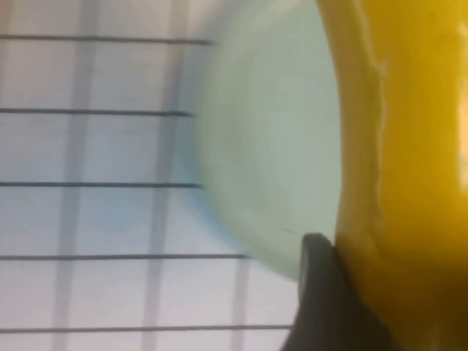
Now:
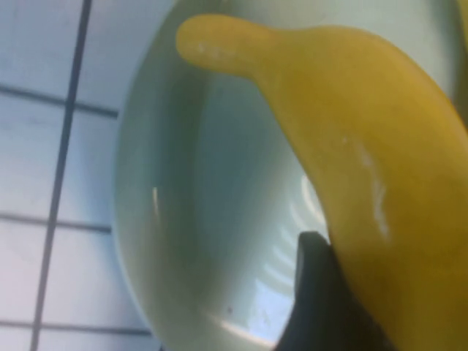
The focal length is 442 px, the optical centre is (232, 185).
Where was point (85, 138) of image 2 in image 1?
[169, 140]
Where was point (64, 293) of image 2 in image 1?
[171, 247]
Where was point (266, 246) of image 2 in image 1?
[300, 191]
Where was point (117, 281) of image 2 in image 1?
[204, 234]
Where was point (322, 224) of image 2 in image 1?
[337, 168]
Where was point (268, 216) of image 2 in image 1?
[296, 169]
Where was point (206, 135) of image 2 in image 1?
[241, 121]
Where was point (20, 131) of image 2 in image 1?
[132, 143]
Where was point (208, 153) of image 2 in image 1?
[244, 133]
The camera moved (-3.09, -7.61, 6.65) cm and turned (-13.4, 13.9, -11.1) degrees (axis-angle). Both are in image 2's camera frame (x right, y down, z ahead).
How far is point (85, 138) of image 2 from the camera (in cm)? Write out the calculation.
Match in image 1: (169, 140)
Lens distortion: small
Without the rotation = (169, 140) rotated by (13.4, -13.9, 11.1) degrees = (68, 0)
Parallax in y = 0 - 138 = -138 px
Pixels from centre = 0 - 185 = -185 px
Depth = (focal length * move down - pixels from centre * move ahead) / parallax = (442 * (-7.61) - (-185) * 6.65) / (-138) = (-3363.62 - (-1230.25)) / (-138) = -2133.37 / (-138) = 15.5 cm
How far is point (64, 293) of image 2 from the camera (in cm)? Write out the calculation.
Match in image 1: (171, 247)
Lens distortion: small
Without the rotation = (171, 247) rotated by (13.4, -13.9, 11.1) degrees = (55, 119)
Parallax in y = 119 - 293 = -174 px
Pixels from centre = 119 - 185 = -66 px
Depth = (focal length * move down - pixels from centre * move ahead) / parallax = (442 * (-7.61) - (-66) * 6.65) / (-174) = (-3363.62 - (-438.9)) / (-174) = -2924.72 / (-174) = 16.8 cm
